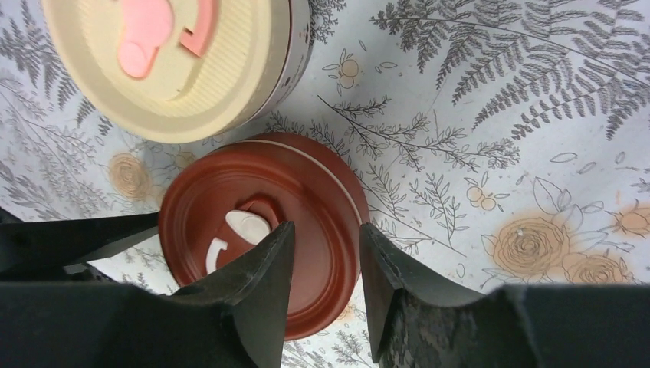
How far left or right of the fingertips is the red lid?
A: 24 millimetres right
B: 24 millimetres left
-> B: 24 millimetres left
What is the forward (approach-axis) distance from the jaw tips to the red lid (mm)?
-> 22 millimetres
